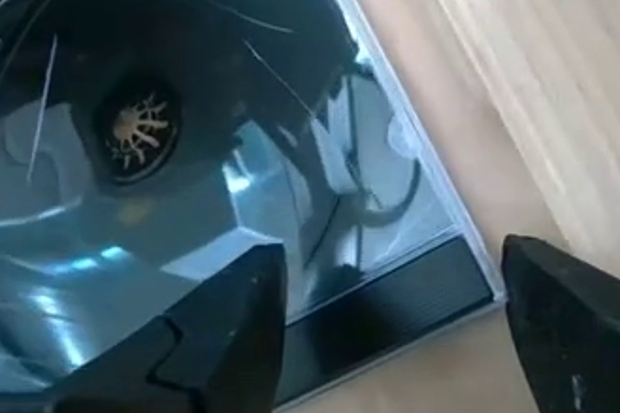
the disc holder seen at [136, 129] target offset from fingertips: 56 mm left / 11 mm up / 40 mm forward
